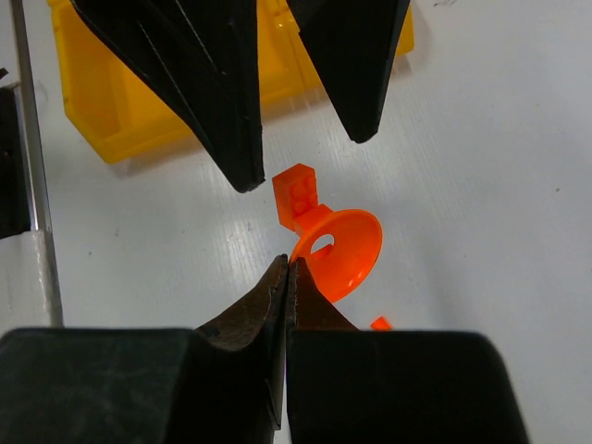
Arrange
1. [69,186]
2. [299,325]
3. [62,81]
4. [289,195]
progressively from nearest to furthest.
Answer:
[299,325], [289,195], [62,81], [69,186]

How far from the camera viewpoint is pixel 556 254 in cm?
34.5

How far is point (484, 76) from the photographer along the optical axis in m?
0.388

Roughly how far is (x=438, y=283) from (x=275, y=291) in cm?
29.4

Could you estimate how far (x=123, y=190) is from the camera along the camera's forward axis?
431mm

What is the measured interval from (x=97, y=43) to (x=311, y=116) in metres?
0.284

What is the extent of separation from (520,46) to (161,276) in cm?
46.5

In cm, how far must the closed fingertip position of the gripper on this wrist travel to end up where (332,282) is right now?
2.4

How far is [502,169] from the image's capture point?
36.7 cm

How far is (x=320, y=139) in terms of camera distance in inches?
15.88

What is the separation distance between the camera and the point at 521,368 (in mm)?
333

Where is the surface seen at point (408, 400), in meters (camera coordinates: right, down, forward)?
(0.009, 0.015, 0.030)

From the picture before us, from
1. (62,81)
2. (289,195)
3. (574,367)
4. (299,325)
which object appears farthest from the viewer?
(62,81)

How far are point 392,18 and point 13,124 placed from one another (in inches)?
20.64

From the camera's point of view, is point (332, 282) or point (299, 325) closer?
point (299, 325)

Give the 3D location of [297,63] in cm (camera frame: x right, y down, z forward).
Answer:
(-0.6, -15.9, 36.7)

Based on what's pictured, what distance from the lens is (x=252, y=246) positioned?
0.393m

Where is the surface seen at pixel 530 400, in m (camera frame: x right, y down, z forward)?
(0.207, 0.164, 0.327)

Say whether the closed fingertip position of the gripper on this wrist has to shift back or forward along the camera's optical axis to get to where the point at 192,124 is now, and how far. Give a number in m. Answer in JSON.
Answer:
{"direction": "back", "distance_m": 0.033}

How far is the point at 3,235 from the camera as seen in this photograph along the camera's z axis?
435mm

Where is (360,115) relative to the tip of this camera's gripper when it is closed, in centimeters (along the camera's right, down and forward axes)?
(3.1, -6.5, 1.3)

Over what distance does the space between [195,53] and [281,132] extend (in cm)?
31.5

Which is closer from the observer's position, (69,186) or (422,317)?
(422,317)

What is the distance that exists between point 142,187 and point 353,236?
1.137 feet

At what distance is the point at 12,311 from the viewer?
420 millimetres

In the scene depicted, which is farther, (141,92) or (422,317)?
(141,92)

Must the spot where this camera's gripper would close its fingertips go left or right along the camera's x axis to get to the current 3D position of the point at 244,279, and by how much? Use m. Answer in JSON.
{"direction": "left", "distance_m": 0.057}
